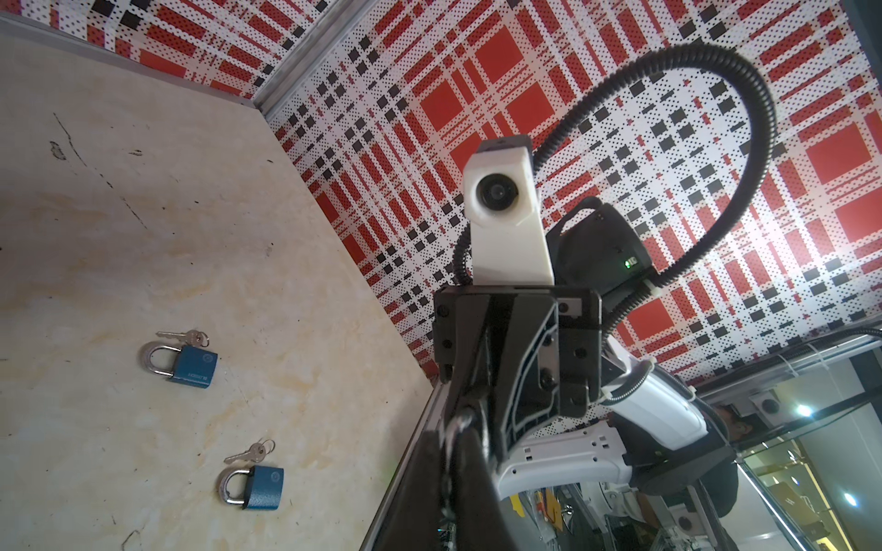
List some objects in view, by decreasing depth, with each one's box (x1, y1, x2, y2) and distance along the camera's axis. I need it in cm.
1. silver key: [156, 329, 209, 348]; 35.7 cm
2. silver key: [224, 443, 267, 464]; 35.4 cm
3. blue padlock: [141, 342, 218, 388]; 33.1 cm
4. blue padlock: [219, 465, 284, 510]; 33.0 cm

